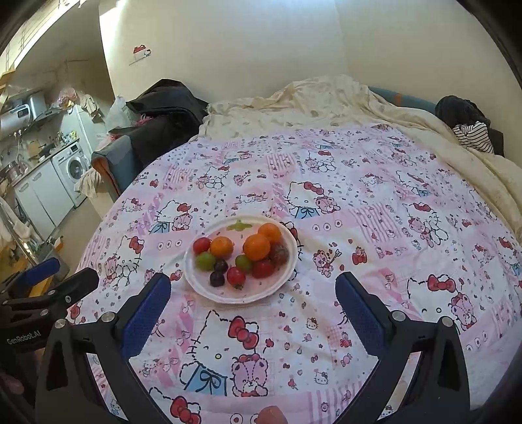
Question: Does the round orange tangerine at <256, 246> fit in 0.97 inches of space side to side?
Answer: no

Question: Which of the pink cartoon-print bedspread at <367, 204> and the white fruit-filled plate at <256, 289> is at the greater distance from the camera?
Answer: the pink cartoon-print bedspread

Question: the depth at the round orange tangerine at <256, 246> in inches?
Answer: 12.3 inches

